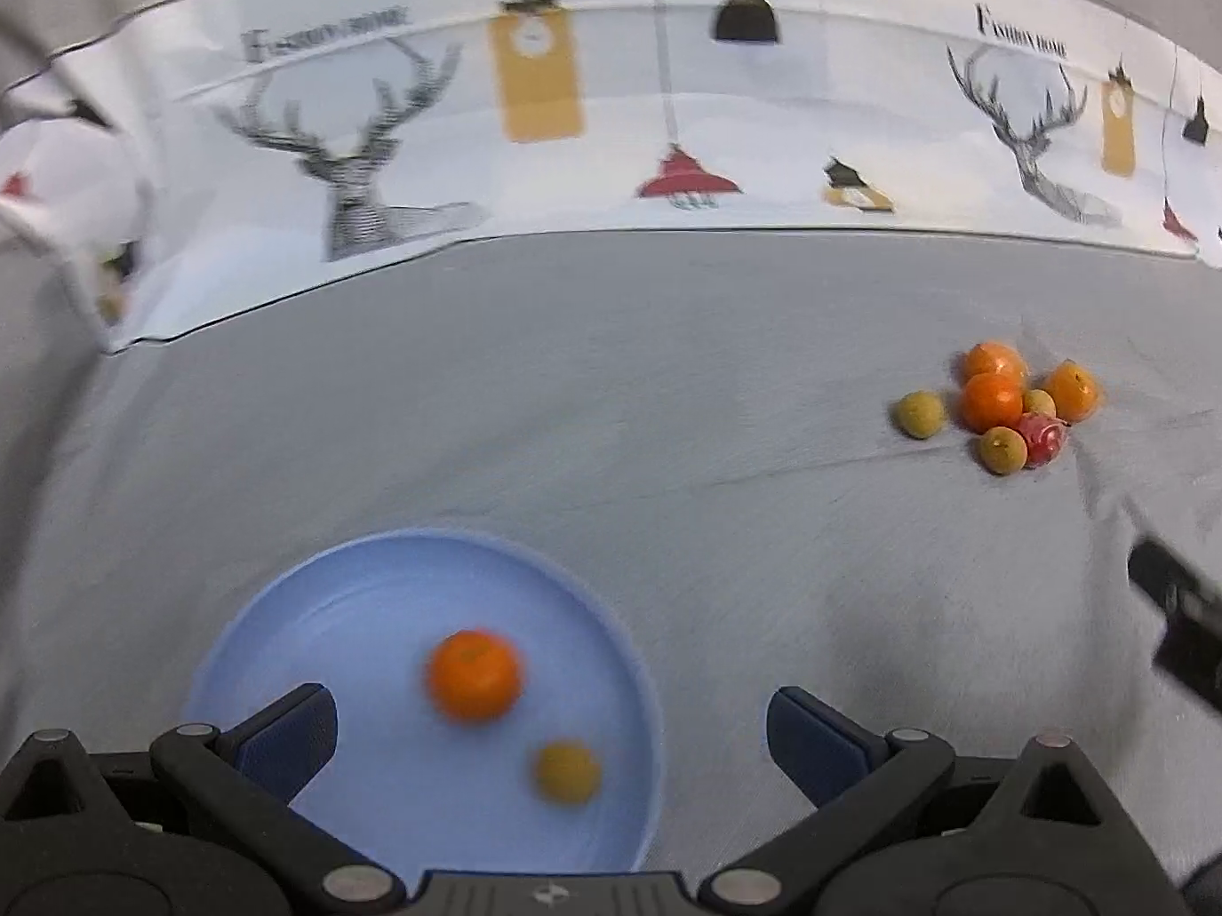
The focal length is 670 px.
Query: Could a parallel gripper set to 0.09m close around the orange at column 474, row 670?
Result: yes
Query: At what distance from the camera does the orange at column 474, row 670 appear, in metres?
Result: The camera is 0.252m from the orange at column 474, row 670.
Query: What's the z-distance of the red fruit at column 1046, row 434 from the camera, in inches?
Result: I'd estimate 11.9in.
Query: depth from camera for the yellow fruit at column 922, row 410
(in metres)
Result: Somewhere near 0.322m.
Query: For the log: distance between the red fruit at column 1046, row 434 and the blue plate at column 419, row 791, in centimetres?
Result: Roughly 37.5cm.
